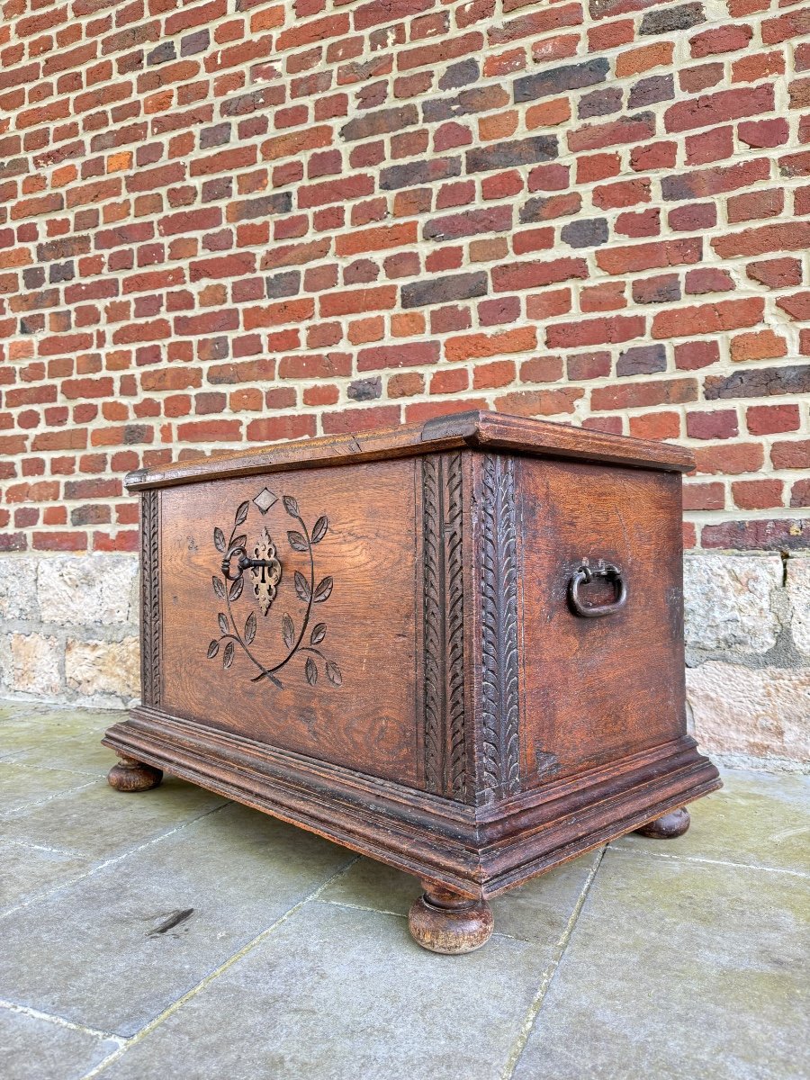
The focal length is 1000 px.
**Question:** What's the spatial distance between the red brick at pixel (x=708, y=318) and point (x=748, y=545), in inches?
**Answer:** 18.3

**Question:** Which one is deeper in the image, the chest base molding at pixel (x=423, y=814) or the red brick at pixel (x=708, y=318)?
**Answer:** red brick

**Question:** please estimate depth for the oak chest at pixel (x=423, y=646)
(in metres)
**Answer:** 1.409

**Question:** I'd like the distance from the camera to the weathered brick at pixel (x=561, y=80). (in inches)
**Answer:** 85.3

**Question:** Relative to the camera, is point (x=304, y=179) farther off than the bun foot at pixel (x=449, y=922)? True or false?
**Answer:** True

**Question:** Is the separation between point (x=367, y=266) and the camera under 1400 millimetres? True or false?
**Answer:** False

